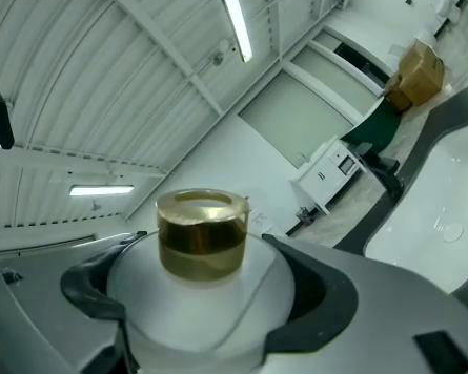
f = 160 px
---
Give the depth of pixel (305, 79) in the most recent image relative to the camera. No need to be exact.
Roughly 2.9 m
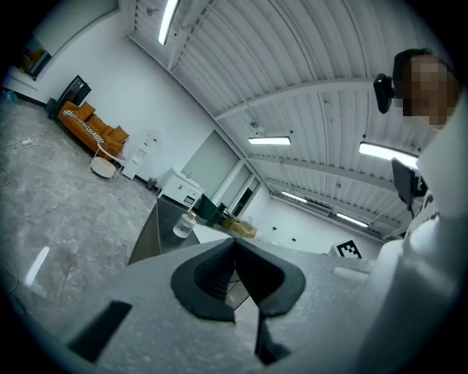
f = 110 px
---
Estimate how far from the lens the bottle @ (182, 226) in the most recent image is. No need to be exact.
Roughly 0.4 m
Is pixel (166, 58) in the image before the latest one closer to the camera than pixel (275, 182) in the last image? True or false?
True
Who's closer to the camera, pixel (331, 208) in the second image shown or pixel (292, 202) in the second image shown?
Pixel (331, 208) in the second image shown
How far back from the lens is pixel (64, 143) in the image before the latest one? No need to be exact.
Roughly 1.2 m
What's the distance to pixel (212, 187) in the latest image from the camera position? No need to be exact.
Roughly 4.0 m
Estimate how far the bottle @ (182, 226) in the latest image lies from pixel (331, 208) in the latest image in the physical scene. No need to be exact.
Roughly 5.4 m
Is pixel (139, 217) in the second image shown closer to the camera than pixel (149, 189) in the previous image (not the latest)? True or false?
True
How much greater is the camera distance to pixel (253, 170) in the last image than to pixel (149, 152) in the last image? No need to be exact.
Roughly 2.8 m
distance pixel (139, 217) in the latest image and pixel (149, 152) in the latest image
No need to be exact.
Roughly 1.7 m
